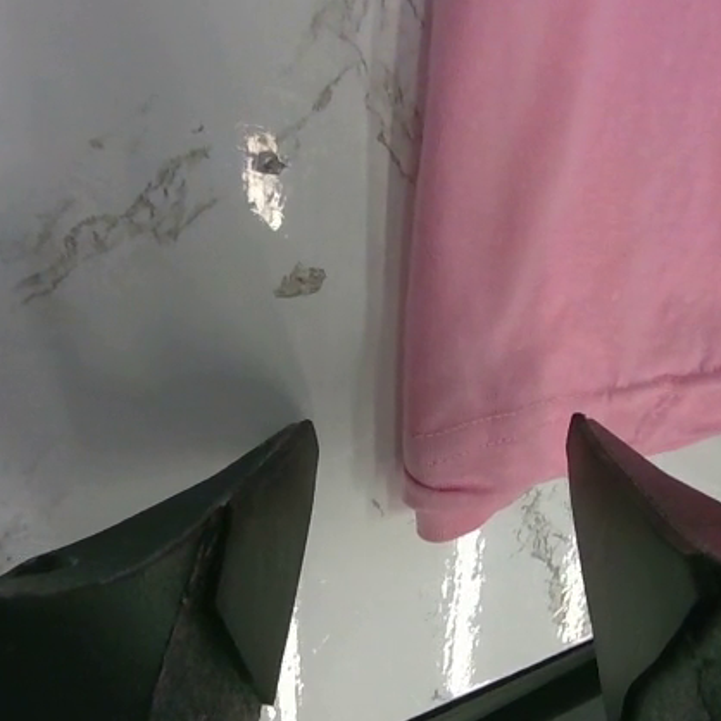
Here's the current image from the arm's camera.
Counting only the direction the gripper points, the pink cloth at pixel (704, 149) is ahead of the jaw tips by 80 mm.
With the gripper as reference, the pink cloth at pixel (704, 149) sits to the right.
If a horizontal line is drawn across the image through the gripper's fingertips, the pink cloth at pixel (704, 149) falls above it.
